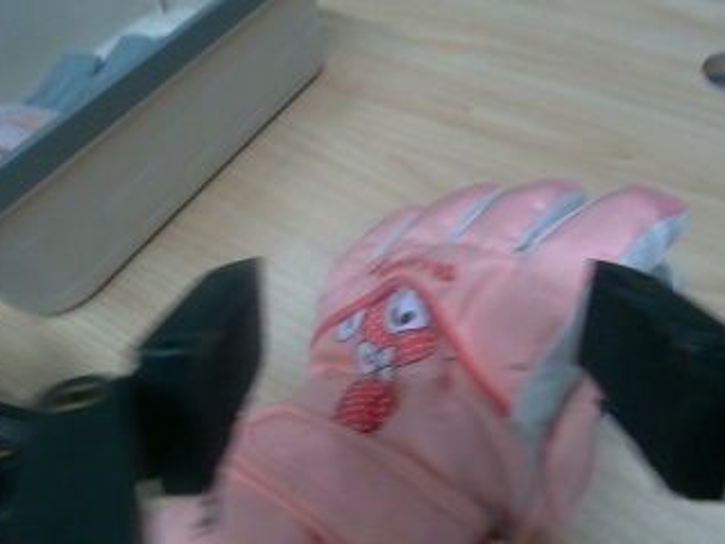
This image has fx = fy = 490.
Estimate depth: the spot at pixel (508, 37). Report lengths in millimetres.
345 millimetres
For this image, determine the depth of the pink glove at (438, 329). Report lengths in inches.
5.5 inches
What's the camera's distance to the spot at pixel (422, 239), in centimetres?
16.9 centimetres
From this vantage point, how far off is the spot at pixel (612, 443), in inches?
7.5 inches
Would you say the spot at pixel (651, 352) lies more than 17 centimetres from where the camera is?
No
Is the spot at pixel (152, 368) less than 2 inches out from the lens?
No
